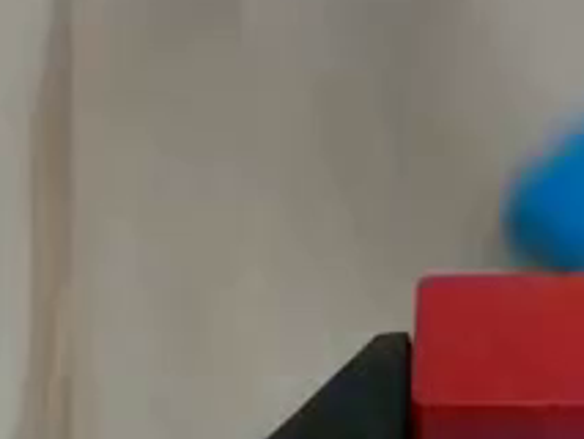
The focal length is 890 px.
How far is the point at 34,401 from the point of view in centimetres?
20.8

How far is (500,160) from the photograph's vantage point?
22.0 centimetres

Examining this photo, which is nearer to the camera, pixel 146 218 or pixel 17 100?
pixel 146 218

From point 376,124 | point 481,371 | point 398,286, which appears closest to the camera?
point 481,371

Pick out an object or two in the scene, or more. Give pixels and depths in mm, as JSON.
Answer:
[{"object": "red cube", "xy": [557, 437], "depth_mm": 84}]

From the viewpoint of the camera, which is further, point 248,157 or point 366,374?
point 248,157

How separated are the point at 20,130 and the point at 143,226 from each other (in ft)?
0.149

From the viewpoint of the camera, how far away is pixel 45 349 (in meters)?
0.214

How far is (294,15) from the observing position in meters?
0.251

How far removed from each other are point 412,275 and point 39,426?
88mm

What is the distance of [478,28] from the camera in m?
0.241

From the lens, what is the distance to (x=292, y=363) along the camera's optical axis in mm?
203

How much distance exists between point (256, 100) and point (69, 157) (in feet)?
0.160

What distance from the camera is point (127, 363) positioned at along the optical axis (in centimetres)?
20.9

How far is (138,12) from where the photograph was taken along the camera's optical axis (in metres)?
0.259

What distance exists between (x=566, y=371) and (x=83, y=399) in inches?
5.55

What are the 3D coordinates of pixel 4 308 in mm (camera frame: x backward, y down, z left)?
(-220, 21, 65)

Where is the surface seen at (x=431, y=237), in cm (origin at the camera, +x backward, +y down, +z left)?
(-21.3, 0.4, -3.4)
